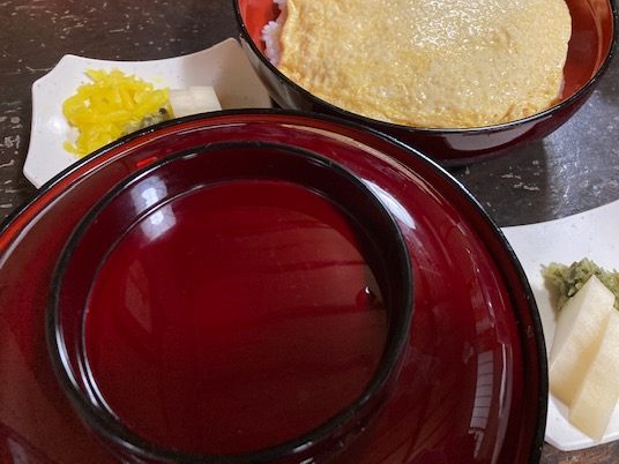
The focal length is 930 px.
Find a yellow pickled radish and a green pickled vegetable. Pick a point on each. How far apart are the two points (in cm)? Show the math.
Yellow pickled radish: pixel (112, 109), depth: about 34.6 cm
Green pickled vegetable: pixel (579, 278), depth: about 32.0 cm
Gap across the image: about 17.8 cm
Depth gap = 34.6 - 32.0 = 2.6 cm
Total distance = sqrt(gap across the image^2 + depth gap^2) = sqrt(17.8^2 + 2.6^2) = 18.0 cm
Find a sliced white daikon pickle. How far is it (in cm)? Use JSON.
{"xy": [604, 376], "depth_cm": 29.3}
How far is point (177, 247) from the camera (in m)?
0.224
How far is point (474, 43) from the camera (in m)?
0.337
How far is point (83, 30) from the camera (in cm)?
40.4
